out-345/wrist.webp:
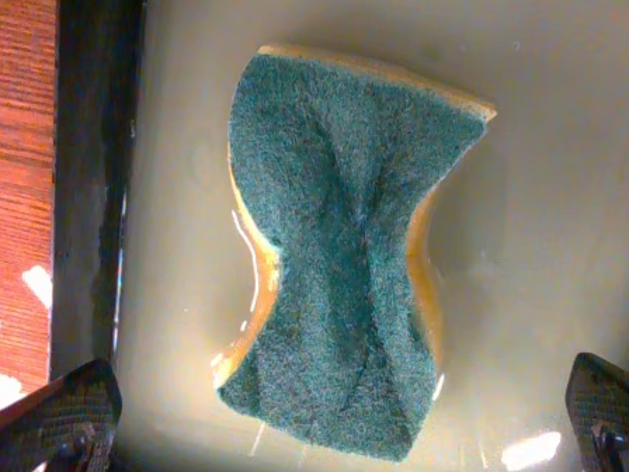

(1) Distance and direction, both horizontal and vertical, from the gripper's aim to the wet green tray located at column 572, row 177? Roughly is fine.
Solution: That's 3 inches to the right and 1 inch up.
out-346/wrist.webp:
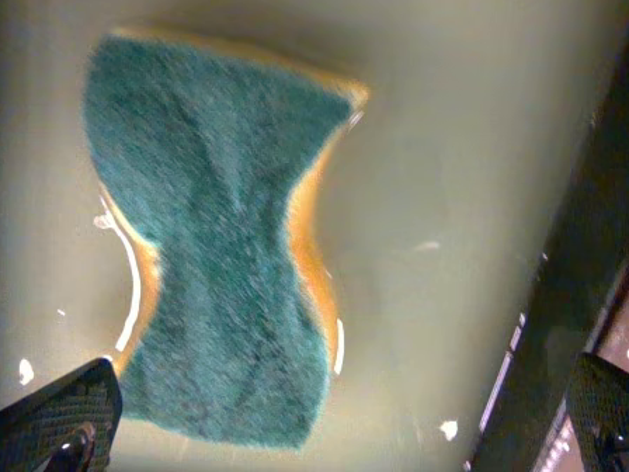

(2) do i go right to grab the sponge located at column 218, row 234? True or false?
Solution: false
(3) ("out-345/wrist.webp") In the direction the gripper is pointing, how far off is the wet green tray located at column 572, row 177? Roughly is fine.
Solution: Around 3 inches forward.
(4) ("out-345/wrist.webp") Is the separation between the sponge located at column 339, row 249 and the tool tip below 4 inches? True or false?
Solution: true
